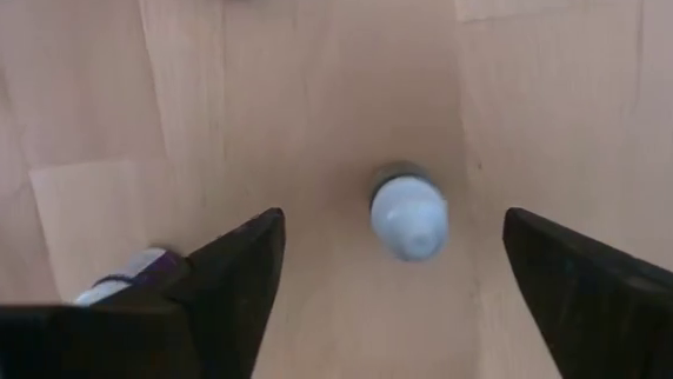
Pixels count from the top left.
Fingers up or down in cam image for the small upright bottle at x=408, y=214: up
